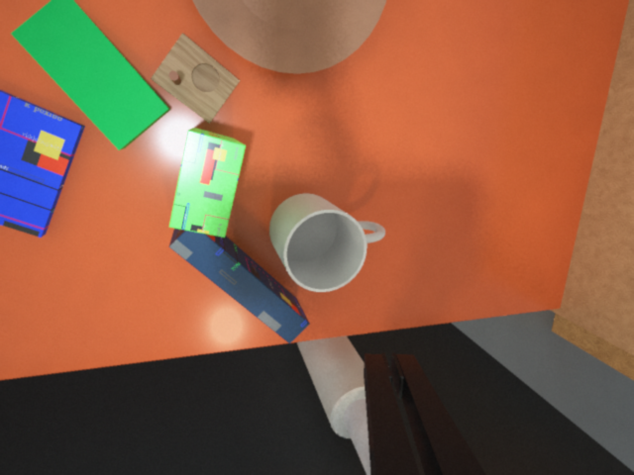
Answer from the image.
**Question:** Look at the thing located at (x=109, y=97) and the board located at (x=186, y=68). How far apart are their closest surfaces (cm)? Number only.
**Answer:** 0.5

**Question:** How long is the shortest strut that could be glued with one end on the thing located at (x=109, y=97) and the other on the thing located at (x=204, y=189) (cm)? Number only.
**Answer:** 2.7

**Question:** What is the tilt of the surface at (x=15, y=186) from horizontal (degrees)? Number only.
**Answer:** 0

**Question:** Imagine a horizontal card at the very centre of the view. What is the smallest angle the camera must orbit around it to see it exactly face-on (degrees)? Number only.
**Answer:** 23

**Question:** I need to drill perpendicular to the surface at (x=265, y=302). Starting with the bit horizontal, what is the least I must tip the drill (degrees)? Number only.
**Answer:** 90

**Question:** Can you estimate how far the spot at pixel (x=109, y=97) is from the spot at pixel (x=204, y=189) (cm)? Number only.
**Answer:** 16.4

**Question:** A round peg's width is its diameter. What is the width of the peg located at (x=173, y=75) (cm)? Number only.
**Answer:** 0.8

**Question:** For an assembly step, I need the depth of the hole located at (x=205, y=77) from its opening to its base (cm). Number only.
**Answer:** 0.7

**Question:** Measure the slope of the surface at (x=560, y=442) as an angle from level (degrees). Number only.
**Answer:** 90

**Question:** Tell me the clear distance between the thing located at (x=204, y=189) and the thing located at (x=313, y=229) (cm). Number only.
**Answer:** 6.3

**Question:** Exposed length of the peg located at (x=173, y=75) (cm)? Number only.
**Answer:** 4.7

